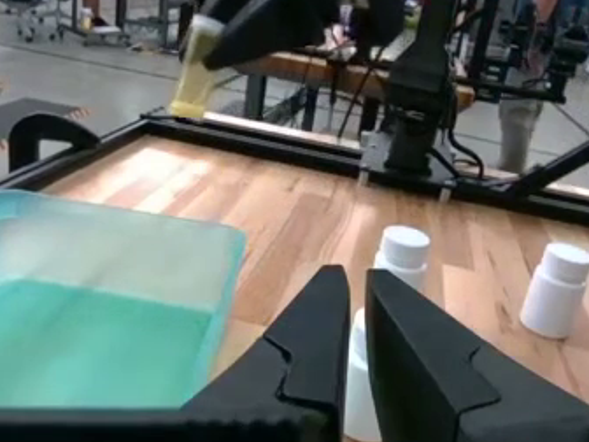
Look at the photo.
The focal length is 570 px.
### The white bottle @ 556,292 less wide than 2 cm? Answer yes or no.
no

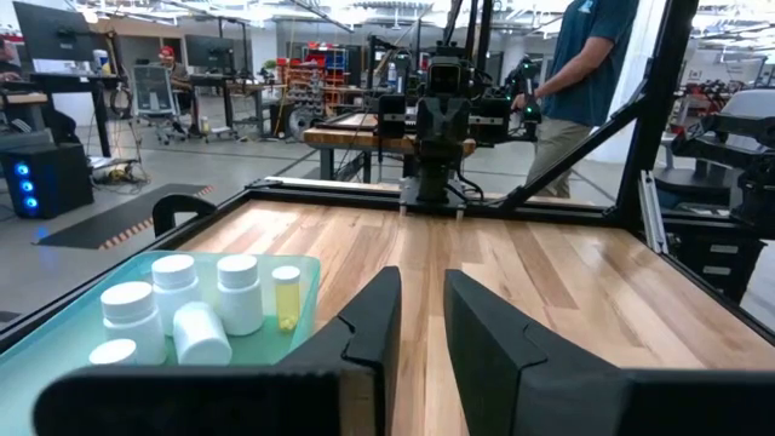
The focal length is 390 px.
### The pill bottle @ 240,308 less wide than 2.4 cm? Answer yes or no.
no

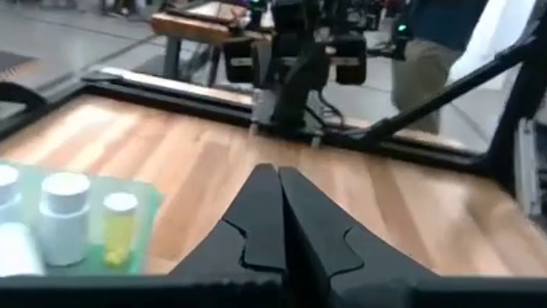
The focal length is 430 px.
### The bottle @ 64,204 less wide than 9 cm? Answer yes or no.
yes

